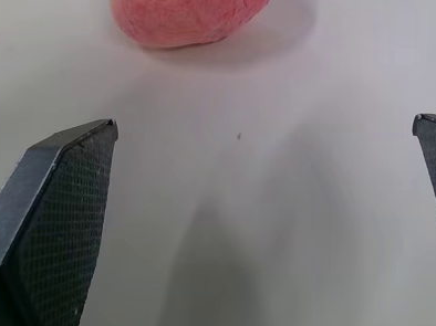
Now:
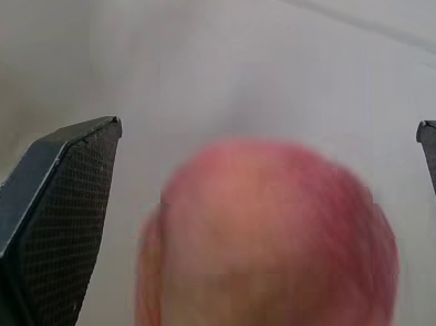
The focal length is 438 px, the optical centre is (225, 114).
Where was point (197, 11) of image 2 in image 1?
out of view
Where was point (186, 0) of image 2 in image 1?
out of view
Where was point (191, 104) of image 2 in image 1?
out of view
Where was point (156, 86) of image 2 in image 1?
out of view
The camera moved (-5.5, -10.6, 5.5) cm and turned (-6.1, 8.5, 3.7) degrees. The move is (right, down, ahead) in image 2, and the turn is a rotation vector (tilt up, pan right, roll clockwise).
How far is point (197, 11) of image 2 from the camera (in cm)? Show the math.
Same point in image 1: out of view, so can't triangulate
Estimated depth ≈ 20.5 cm
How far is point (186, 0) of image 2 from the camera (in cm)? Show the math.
Same point in image 1: out of view, so can't triangulate
Estimated depth ≈ 21.0 cm
